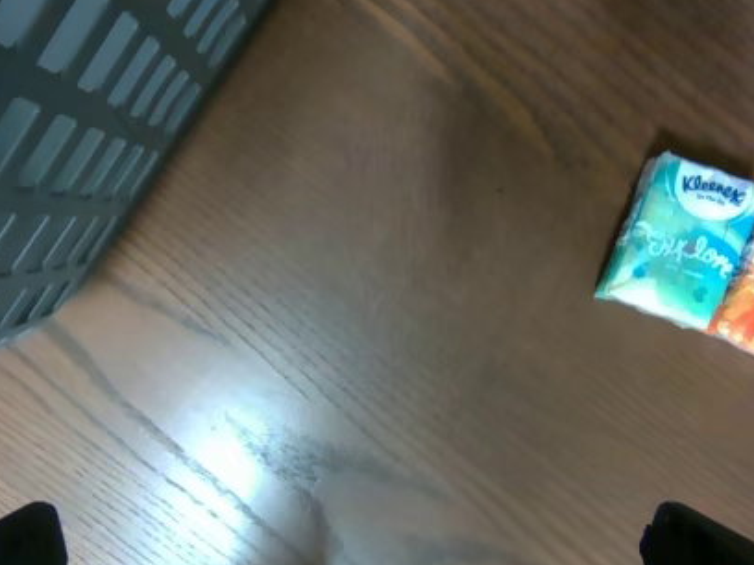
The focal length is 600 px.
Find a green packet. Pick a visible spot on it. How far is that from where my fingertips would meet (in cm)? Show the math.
Where the fingertips would meet: at (341, 540), depth ≈ 9.5 cm
Green packet: at (673, 264), depth ≈ 28.4 cm
Ahead = object depth − fingertip depth = 28.4 − 9.5 = 18.9 cm
Right of the fingertips ≈ 15.6 cm
Down from the fingertips ≈ -6.4 cm
Straight-line distance = √(ahead² + right² + down²) = √(18.9² + 15.6² + (-6.4)²) = 25.3 cm
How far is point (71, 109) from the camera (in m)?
0.20
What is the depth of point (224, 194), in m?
0.32
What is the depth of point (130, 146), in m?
0.26
